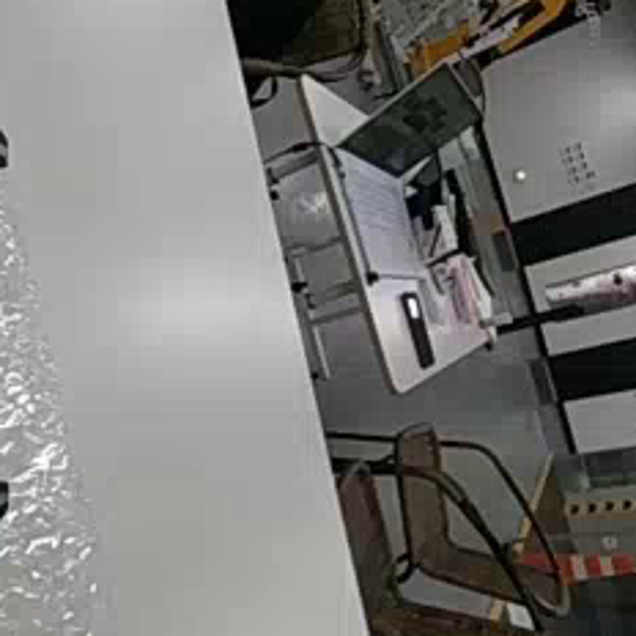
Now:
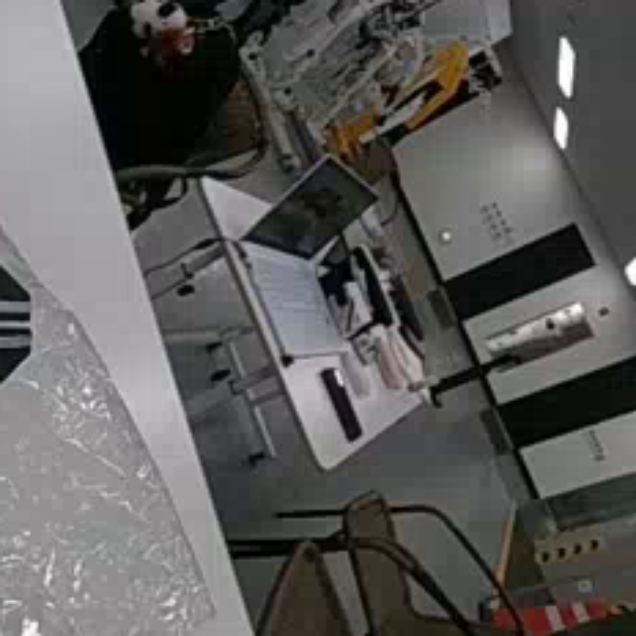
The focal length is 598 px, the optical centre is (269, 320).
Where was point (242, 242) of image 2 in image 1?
[337, 150]
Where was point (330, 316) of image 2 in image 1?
[413, 239]
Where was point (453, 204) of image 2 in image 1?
[534, 141]
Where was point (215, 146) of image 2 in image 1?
[311, 47]
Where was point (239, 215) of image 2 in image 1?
[336, 121]
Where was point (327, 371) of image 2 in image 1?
[407, 295]
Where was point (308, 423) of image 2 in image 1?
[386, 344]
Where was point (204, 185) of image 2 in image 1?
[303, 84]
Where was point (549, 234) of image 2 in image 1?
[635, 183]
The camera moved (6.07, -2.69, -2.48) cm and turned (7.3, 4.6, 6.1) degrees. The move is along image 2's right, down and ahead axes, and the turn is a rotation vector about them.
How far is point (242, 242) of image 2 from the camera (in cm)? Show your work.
Same point in image 1: (337, 150)
Lens distortion: small
With the camera's turn undone = (337, 150) rotated by (-7.3, -4.6, -6.1) degrees = (274, 227)
Disparity in x = 274 - 242 = 32 px
Pixels from centre = 274 - 269 = 5 px
Depth = (focal length × move right - pixels from centre × move ahead) / disparity = (598 × 6.07 - 5 × (-2.48)) / 32 = (3629.86 - (-12.4)) / 32 = 3642.26 / 32 = 113.8 cm
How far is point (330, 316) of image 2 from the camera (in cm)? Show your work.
Same point in image 1: (413, 239)
Lens distortion: small
With the camera's turn undone = (413, 239) rotated by (-7.3, -4.6, -6.1) degrees = (357, 304)
Disparity in x = 357 - 330 = 27 px
Pixels from centre = 357 - 269 = 88 px
Depth = (focal length × move right - pixels from centre × move ahead) / disparity = (598 × 6.07 - 88 × (-2.48)) / 27 = (3629.86 - (-218.24)) / 27 = 3848.1 / 27 = 142.5 cm
